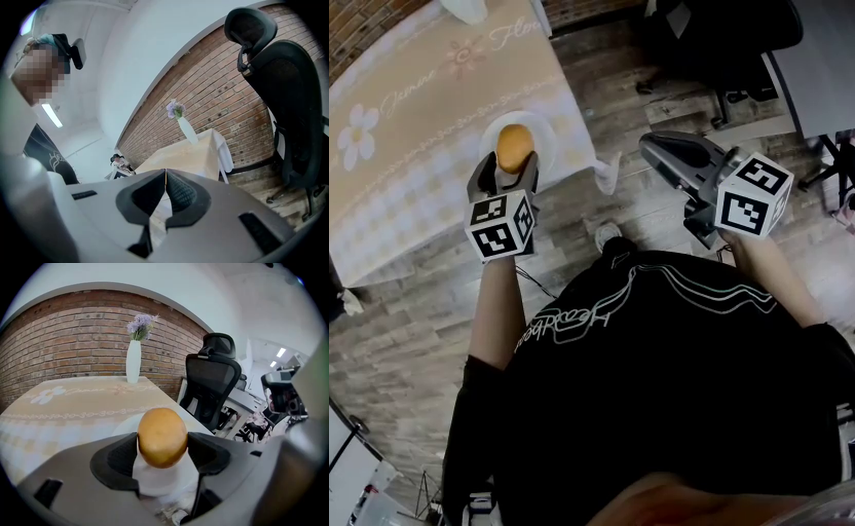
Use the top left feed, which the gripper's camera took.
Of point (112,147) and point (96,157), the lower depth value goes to point (96,157).
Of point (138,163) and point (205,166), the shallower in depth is point (205,166).
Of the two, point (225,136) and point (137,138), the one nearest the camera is point (225,136).
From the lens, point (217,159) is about 0.42 metres away.
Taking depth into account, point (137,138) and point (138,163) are 1.09 metres apart.
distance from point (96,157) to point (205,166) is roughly 3.66 metres
